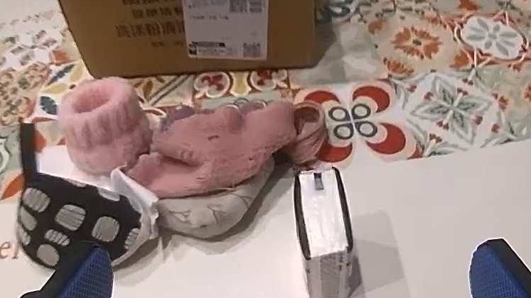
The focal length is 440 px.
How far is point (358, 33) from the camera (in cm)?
44.8
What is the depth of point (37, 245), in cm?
25.0
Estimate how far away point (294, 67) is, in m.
0.406
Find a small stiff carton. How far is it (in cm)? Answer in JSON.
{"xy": [325, 236], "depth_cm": 20.8}
